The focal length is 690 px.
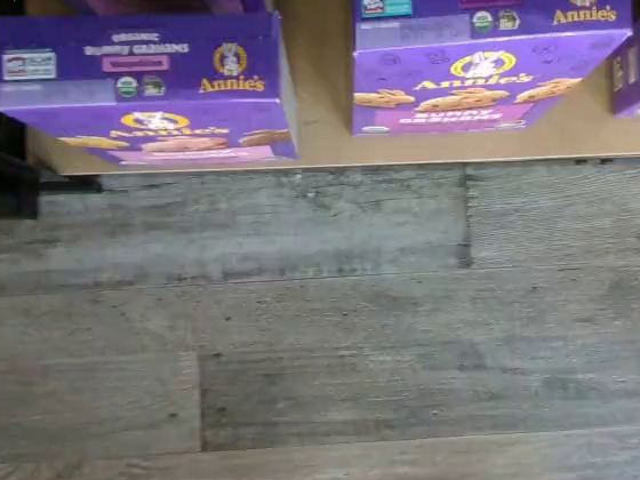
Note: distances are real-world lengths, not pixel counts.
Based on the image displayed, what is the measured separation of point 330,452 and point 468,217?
0.769 ft

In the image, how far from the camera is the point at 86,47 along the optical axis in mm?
341

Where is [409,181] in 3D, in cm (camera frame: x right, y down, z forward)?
(7.9, -5.2, 60.6)

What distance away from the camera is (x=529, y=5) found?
33.8cm

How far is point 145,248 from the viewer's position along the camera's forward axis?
0.610m

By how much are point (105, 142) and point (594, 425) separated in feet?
1.484

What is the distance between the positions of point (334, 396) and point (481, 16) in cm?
35.8

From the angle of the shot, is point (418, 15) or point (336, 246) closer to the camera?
point (418, 15)

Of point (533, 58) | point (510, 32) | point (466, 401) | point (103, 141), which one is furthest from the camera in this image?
point (466, 401)

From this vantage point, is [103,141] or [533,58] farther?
[103,141]

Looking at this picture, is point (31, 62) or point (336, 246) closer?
point (31, 62)

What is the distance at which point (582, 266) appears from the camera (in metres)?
0.594

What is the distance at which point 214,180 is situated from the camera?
0.613 metres

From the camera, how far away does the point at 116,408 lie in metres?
0.599

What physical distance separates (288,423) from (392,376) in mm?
98

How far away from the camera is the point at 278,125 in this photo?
15.55 inches

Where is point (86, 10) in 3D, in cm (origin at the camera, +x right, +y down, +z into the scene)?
(-16.3, -16.0, 49.3)

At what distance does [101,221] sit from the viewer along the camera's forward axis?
61.3 centimetres

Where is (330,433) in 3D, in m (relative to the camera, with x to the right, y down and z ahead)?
(0.009, 0.166, 0.590)

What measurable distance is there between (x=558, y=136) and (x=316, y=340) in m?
0.261

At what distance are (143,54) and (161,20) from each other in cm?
1.9

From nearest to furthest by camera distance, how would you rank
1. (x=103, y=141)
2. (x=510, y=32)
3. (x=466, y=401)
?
(x=510, y=32) < (x=103, y=141) < (x=466, y=401)

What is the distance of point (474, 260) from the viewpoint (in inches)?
23.52
